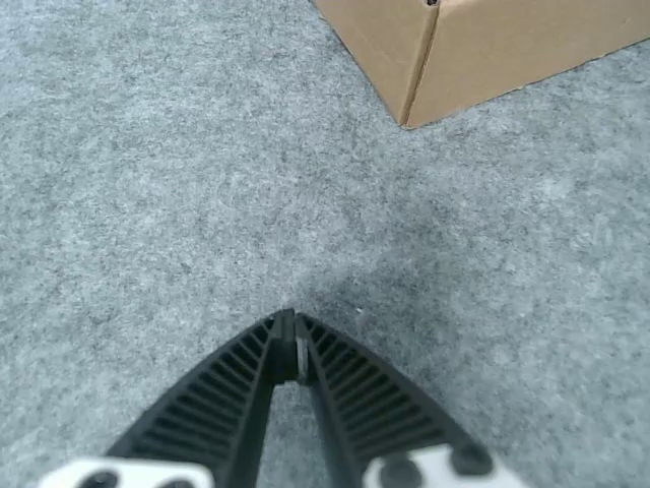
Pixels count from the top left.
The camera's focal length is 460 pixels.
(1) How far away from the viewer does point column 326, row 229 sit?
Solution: 0.189 m
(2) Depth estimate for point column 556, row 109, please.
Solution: 0.222 m
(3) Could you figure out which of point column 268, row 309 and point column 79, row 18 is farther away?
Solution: Point column 79, row 18
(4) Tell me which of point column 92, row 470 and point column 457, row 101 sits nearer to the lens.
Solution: Point column 92, row 470
